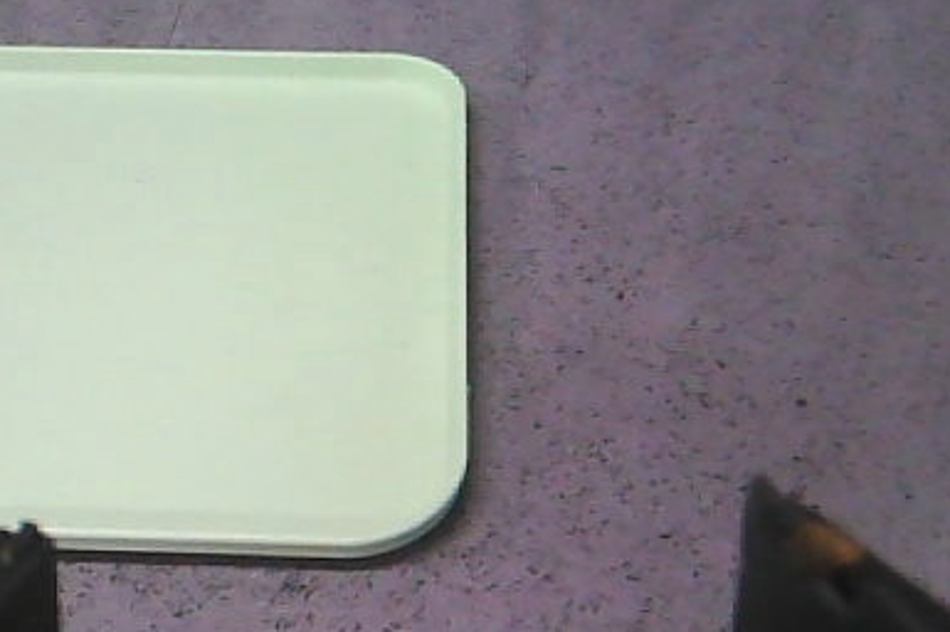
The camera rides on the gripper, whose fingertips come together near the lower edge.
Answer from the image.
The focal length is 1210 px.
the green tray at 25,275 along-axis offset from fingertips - 0.303m
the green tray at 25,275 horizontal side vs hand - left
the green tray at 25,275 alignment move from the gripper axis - 0.125m to the left; 0.081m down
